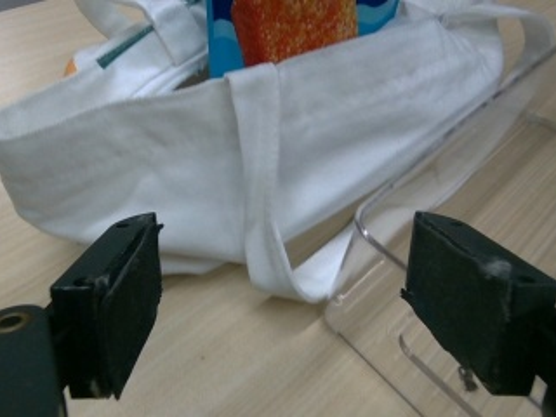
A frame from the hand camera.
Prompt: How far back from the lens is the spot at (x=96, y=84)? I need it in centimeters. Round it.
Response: 19 cm

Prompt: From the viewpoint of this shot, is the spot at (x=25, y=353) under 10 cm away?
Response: Yes

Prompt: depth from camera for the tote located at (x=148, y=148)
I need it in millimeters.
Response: 167 mm

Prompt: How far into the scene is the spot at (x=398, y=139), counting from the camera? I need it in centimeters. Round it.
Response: 21 cm

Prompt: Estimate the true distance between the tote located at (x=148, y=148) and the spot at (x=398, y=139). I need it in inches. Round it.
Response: 5 in

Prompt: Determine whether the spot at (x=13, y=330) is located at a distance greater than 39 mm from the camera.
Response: Yes

